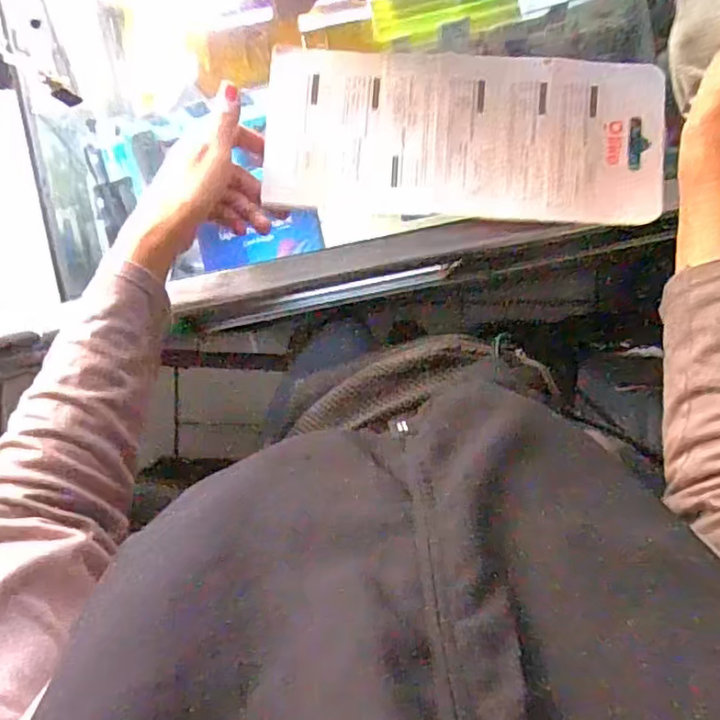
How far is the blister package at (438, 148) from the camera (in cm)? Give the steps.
Edge pixels: (265, 125), (665, 145)
Real size ≈ 31.8 cm
Size in pixels = √((665 - 265)² + (145 - 125)²) = 400 px
Focal length ≈ 610 px
Distance from the camera = focal length × real size / size in pixels = 610 × 31.8 / 400 = 48.5 cm
